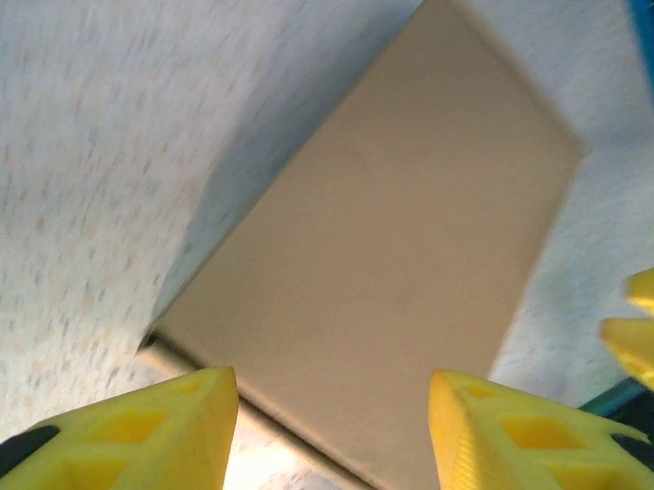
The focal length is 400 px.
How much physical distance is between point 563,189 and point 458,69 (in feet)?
0.361

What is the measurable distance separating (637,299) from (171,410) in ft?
0.774

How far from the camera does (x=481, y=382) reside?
0.267 feet

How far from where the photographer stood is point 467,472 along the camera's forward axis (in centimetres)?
6.9

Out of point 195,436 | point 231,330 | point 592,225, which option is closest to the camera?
point 195,436

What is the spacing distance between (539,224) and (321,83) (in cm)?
16.9

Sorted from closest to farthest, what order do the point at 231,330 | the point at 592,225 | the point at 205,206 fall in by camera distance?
1. the point at 231,330
2. the point at 205,206
3. the point at 592,225

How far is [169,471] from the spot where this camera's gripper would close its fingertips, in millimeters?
43

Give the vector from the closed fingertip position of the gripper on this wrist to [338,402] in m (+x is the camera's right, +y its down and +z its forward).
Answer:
(0.004, 0.036, 0.084)

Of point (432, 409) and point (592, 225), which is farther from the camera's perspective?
point (592, 225)

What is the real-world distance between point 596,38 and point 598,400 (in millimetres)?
371

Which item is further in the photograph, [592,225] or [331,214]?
[592,225]

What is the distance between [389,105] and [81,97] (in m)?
0.161

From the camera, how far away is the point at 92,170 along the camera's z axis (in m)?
0.200

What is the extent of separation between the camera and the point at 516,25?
1.208 feet

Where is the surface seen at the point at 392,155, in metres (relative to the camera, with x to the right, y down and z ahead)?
(0.035, -0.047, 0.211)

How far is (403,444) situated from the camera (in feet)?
0.608

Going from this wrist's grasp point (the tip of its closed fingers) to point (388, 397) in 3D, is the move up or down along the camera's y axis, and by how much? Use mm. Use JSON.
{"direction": "down", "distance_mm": 38}

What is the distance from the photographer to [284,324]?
172 millimetres

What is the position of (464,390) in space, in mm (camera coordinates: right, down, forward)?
(27, 28, 77)

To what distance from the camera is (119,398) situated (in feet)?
0.241

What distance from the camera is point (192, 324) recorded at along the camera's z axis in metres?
0.157

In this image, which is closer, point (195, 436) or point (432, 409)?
point (195, 436)

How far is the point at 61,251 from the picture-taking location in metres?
0.189

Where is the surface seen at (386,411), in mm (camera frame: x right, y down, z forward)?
(28, 78, 185)

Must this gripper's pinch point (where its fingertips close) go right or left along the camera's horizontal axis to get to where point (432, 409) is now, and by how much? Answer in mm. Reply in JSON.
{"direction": "right", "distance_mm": 23}

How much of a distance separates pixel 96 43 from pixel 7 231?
10.8 centimetres
